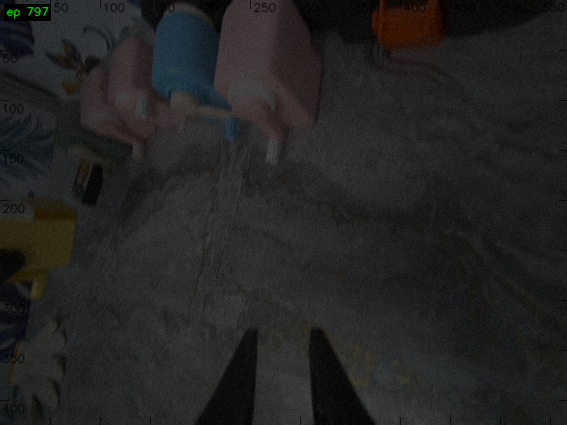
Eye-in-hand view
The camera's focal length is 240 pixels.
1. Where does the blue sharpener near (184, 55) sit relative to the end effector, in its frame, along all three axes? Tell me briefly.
You'd move 3.5 in to the left, 4.2 in up and 6.8 in forward.
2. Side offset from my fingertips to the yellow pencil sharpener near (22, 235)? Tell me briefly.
Estimate: 10.2 in to the left.
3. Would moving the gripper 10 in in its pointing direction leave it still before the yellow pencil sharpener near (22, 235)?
no
